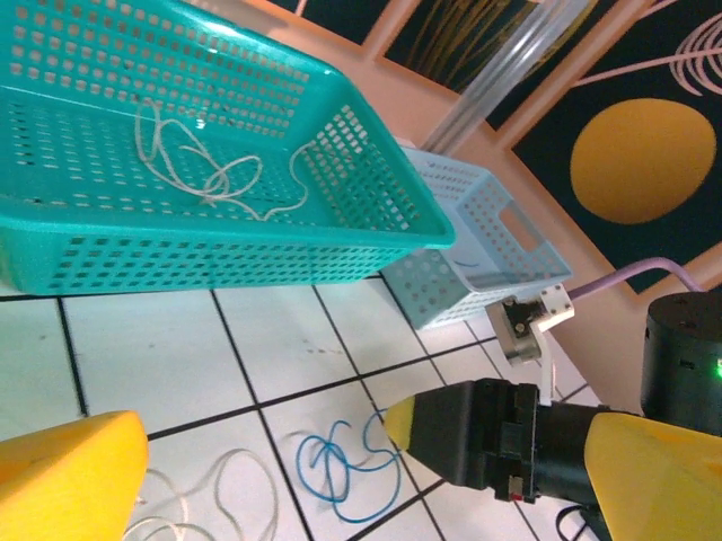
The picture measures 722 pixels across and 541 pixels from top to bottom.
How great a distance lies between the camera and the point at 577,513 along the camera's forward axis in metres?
0.425

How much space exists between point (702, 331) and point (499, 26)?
62.9 centimetres

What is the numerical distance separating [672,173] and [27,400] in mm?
734

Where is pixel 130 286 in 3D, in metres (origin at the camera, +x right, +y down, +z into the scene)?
(-0.146, 0.009, 0.283)

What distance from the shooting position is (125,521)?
3.45 inches

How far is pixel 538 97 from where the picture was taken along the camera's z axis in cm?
72.4

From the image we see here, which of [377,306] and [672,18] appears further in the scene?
[672,18]

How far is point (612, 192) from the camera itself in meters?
0.654

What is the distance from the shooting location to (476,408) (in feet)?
0.866

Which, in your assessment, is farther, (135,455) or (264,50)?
(264,50)

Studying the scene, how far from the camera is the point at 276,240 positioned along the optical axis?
0.263m

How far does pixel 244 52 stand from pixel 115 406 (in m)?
0.332

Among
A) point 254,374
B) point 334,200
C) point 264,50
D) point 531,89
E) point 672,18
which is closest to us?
point 254,374

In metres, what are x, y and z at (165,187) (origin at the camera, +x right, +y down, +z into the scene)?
(-0.163, -0.072, 0.373)

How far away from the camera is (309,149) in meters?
0.511

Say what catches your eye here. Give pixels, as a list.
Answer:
- white cable (185,511)
- white wire (214,169)

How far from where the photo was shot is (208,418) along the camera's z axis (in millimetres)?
276

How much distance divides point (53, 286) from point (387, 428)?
0.725ft
